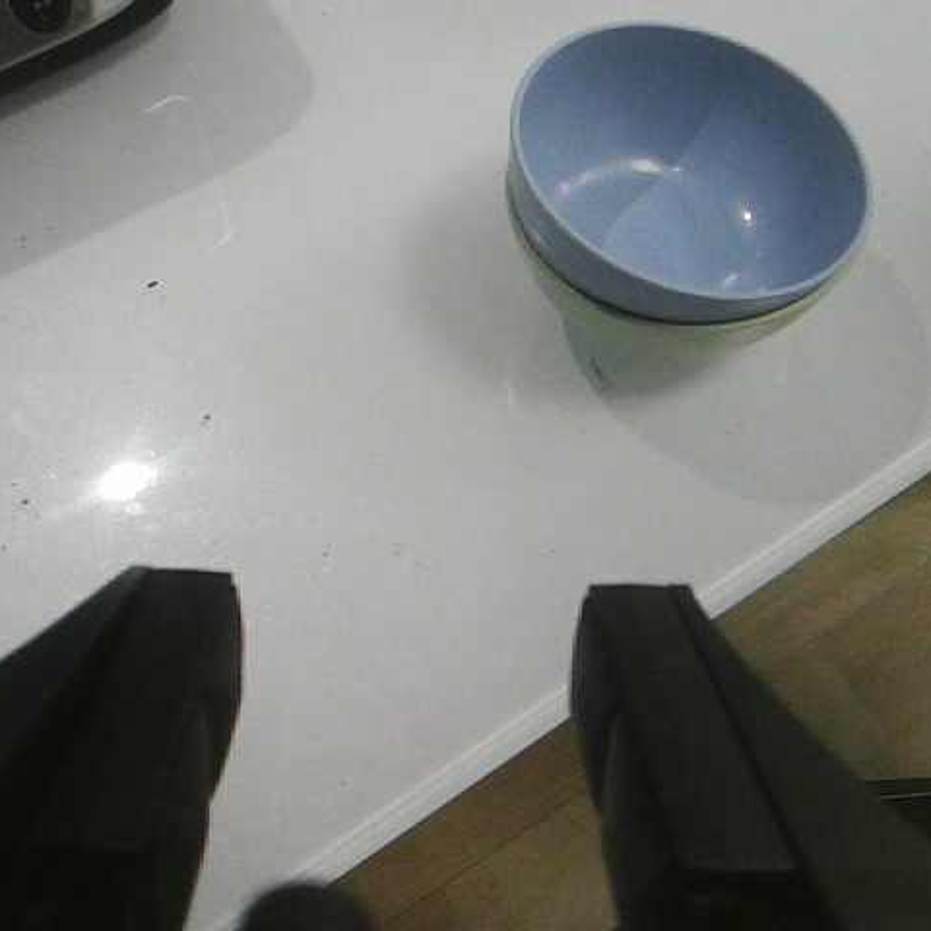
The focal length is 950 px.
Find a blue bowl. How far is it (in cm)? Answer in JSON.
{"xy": [689, 183], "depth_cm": 40.2}
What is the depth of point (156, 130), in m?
0.470
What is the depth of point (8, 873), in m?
0.075
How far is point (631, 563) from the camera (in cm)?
34.9
